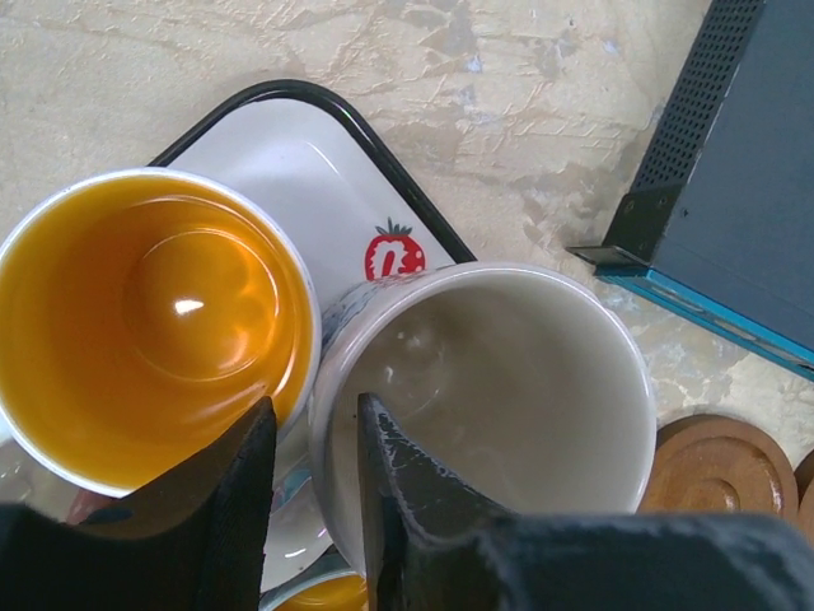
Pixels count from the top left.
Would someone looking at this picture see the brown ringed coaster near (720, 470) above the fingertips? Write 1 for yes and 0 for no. 0
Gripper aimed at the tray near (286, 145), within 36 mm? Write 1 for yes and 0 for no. 1
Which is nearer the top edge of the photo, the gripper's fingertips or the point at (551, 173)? the point at (551, 173)
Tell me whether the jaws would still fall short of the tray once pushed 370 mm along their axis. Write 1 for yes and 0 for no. 0
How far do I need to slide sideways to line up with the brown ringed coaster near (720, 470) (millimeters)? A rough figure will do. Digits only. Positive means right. 217
